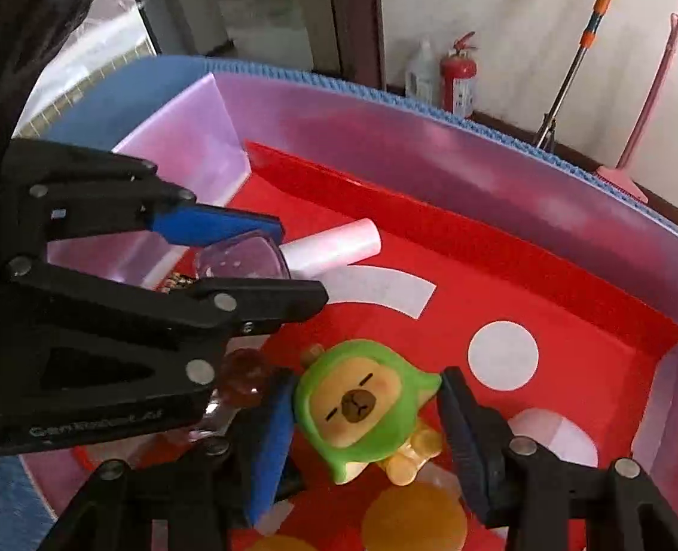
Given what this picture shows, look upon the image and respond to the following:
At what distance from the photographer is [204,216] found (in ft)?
0.454

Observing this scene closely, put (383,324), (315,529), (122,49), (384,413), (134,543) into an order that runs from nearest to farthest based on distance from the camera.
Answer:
(134,543) → (384,413) → (315,529) → (383,324) → (122,49)

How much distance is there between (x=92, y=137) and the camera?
1.072 feet

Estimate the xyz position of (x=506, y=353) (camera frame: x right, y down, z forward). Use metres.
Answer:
(0.073, 0.034, 0.147)

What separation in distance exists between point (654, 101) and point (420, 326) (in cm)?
103.6

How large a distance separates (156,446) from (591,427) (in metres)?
0.195

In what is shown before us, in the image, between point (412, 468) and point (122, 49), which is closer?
point (412, 468)

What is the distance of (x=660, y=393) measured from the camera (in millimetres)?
114

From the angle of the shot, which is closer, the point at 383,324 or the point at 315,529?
the point at 315,529

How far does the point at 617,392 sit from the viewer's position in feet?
0.404

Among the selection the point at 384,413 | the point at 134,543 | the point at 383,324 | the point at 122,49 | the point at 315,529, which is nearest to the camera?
the point at 134,543

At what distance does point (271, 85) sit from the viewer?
0.569 ft

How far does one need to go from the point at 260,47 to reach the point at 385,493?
2659mm

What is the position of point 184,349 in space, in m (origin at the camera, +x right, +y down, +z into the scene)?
(-0.039, 0.018, 0.086)

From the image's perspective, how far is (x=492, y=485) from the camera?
0.216ft

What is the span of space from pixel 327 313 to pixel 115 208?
106mm

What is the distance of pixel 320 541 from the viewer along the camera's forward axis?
121 millimetres

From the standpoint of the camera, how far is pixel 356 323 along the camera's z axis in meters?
0.169

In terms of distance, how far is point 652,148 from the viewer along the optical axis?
2.665ft

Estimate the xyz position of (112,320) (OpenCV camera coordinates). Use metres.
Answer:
(-0.057, 0.011, 0.079)

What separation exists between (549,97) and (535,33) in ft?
0.776

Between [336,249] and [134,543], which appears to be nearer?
[134,543]

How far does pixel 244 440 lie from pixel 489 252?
0.420ft
